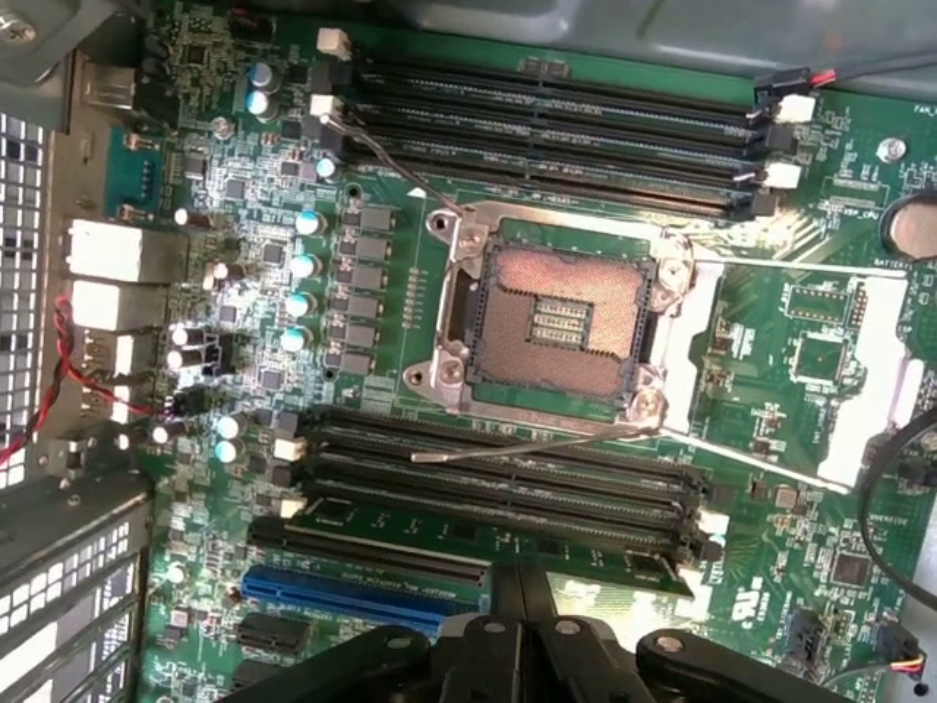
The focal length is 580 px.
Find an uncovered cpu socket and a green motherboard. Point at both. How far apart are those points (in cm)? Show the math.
Uncovered cpu socket: pixel (593, 328), depth: about 20.4 cm
Green motherboard: pixel (801, 337), depth: about 20.2 cm
Offset across the image: about 7.3 cm
Depth offset = 20.4 - 20.2 = 0.2 cm
Distance = sqrt(offset across the image^2 + depth offset^2) = sqrt(7.3^2 + 0.2^2) = 7.3 cm
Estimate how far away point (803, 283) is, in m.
0.199
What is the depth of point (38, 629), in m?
0.174
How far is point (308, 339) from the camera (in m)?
0.210
